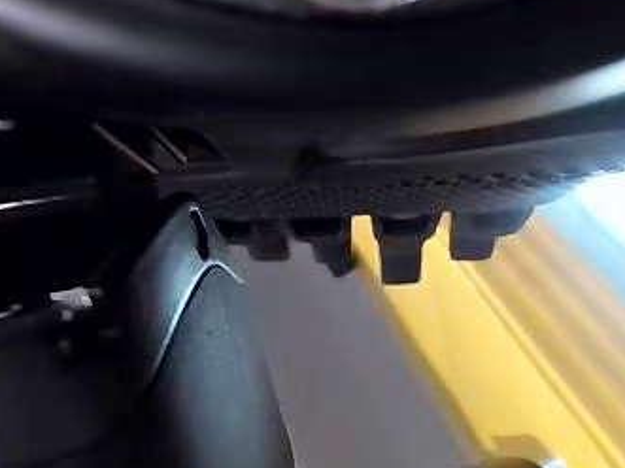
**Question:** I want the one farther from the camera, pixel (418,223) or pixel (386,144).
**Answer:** pixel (418,223)

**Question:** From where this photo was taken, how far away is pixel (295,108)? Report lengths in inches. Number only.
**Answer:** 2.3

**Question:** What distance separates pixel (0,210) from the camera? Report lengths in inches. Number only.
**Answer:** 2.4

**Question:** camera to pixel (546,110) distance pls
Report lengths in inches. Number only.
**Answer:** 2.4

